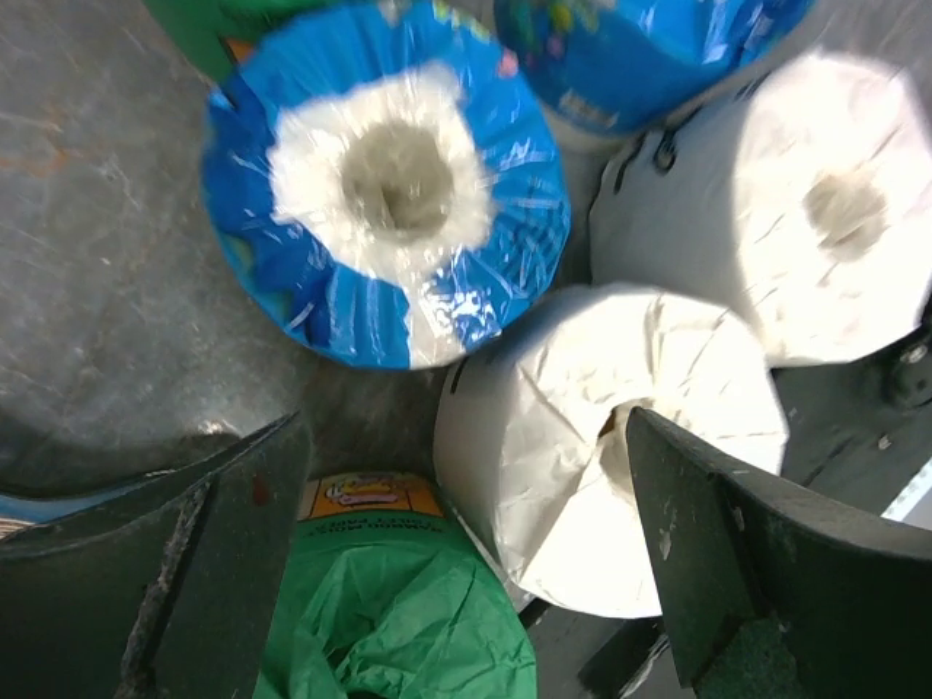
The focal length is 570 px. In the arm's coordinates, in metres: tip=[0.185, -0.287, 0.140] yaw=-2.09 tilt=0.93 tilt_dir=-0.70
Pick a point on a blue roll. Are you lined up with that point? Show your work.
Blue roll: at (396, 283)
Where the gripper would land if lowered straight down: (409, 397)
Error right in the image ≈ -0.016 m
Error up in the image ≈ 0.039 m
Image right, in the arm's axes = (cos(yaw), sin(yaw)) = (cos(-2.09), sin(-2.09)) = (-0.496, -0.868)
Image up, in the arm's axes = (-sin(yaw), cos(yaw)) = (0.868, -0.496)
Move = error right × image right + error up × image up = -0.016 × (-0.496, -0.868) + 0.039 × (0.868, -0.496) = (0.042, -0.005) m
Goal = tip + move = (0.185, -0.287) + (0.042, -0.005) = (0.227, -0.292) m
Distance to move = √(0.042² + (-0.005)²) = 0.042 m
Lined up (within 0.02 m)? 0.042 ≥ 0.02, so no
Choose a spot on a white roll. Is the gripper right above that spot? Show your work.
White roll: at (535, 408)
Where the gripper would land if lowered straight down: (409, 397)
Error right in the image ≈ 0.025 m
Error up in the image ≈ 0.002 m
Image right, in the arm's axes = (cos(yaw), sin(yaw)) = (cos(-2.09), sin(-2.09)) = (-0.496, -0.868)
Image up, in the arm's axes = (-sin(yaw), cos(yaw)) = (0.868, -0.496)
Move = error right × image right + error up × image up = 0.025 × (-0.496, -0.868) + 0.002 × (0.868, -0.496) = (-0.011, -0.023) m
Goal = tip + move = (0.185, -0.287) + (-0.011, -0.023) = (0.174, -0.310) m
Distance to move = √((-0.011)² + (-0.023)²) = 0.025 m
Lined up (within 0.02 m)? 0.025 ≥ 0.02, so no
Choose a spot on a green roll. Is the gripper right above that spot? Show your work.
Green roll: at (393, 610)
Where the gripper would land if lowered straight down: (409, 397)
Error right in the image ≈ -0.018 m
Error up in the image ≈ -0.053 m
Image right, in the arm's axes = (cos(yaw), sin(yaw)) = (cos(-2.09), sin(-2.09)) = (-0.496, -0.868)
Image up, in the arm's axes = (-sin(yaw), cos(yaw)) = (0.868, -0.496)
Move = error right × image right + error up × image up = -0.018 × (-0.496, -0.868) + (-0.053) × (0.868, -0.496) = (-0.037, 0.042) m
Goal = tip + move = (0.185, -0.287) + (-0.037, 0.042) = (0.148, -0.245) m
Distance to move = √((-0.037)² + 0.042²) = 0.056 m
Lined up (within 0.02 m)? 0.056 ≥ 0.02, so no
